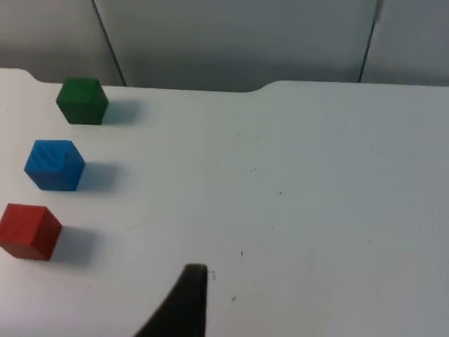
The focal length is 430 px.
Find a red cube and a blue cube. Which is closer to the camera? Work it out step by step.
Red cube: pixel (30, 229), depth: about 49.5 cm
Blue cube: pixel (55, 163), depth: about 54.6 cm
Comparison: 49.5 < 54.6
Answer: red cube
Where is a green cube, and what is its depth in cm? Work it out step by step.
Position in the image: (81, 100)
Edge pixels: (56, 101), (107, 101)
Apparent span = 107 - 56 = 51 px
True span: about 7.5 cm
Depth = focal length * true span / apparent span = 430 * 7.5 / 51 = 63.2 cm
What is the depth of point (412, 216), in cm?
52.1
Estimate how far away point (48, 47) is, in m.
0.732
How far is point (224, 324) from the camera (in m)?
0.467
